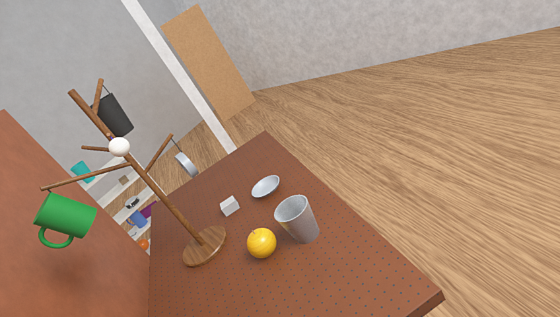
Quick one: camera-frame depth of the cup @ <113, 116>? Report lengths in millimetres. 854 millimeters.
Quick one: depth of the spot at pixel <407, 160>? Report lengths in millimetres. 1909 millimeters.
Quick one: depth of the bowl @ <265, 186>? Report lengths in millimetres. 1048 millimeters.
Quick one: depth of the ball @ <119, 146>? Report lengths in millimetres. 690 millimeters.
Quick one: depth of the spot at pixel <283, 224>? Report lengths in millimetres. 736 millimeters.
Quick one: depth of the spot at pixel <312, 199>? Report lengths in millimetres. 893 millimeters.
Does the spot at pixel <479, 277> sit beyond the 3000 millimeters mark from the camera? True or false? False.
